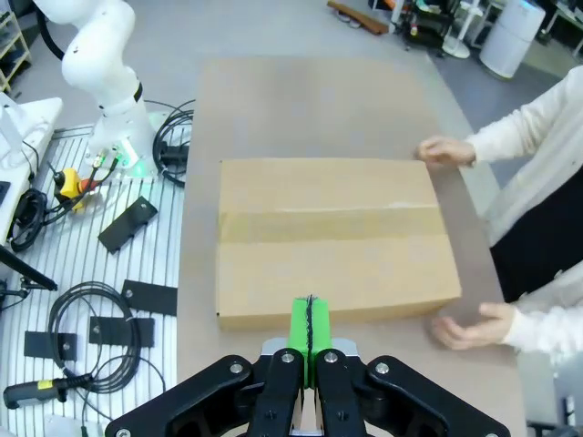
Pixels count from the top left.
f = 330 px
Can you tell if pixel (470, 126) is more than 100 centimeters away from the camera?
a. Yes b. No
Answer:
a.
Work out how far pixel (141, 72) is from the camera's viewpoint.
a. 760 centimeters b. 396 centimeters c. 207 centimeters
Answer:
c.
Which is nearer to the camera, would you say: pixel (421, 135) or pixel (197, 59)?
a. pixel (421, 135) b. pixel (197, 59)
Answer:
a.
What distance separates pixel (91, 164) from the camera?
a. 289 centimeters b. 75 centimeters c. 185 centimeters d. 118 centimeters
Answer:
b.
